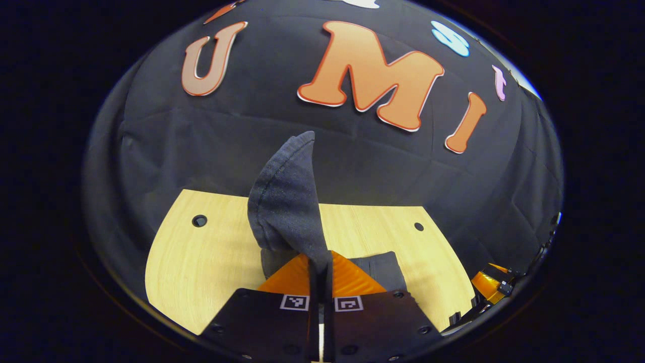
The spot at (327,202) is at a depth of 24.5in.
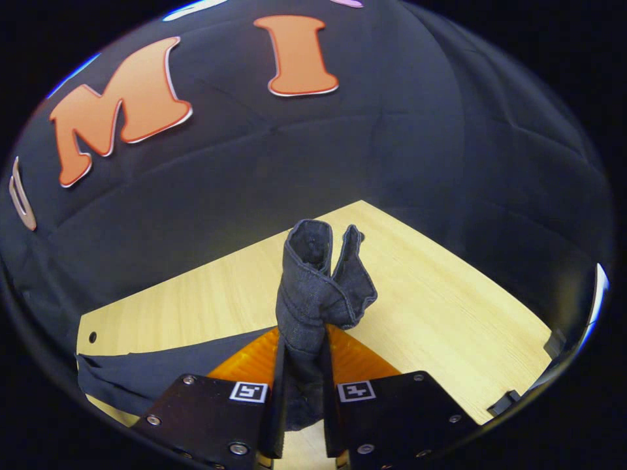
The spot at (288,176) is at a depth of 17.9in.
